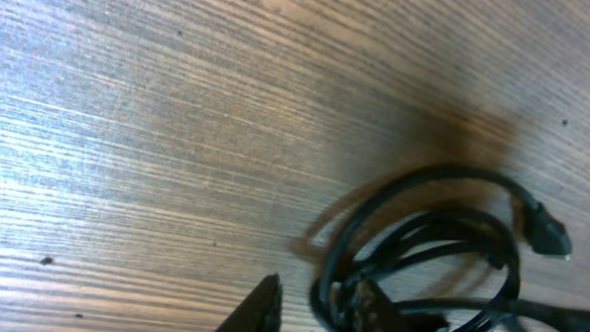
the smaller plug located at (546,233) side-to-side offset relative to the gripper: 134 mm to the right
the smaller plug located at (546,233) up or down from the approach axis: down
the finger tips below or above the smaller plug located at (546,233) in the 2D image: below
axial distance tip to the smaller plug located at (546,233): 90 mm
